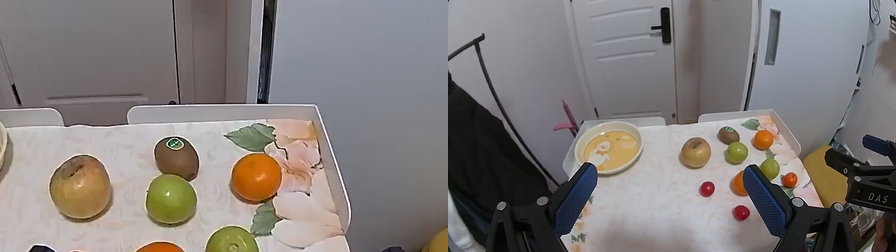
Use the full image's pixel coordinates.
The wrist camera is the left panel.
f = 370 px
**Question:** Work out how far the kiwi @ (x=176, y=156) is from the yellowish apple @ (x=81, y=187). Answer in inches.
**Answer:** 4.8

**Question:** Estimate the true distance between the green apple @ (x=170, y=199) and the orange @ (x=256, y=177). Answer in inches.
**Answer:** 3.8

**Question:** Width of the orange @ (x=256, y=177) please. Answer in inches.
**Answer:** 2.3

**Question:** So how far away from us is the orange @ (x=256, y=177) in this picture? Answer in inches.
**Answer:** 15.9

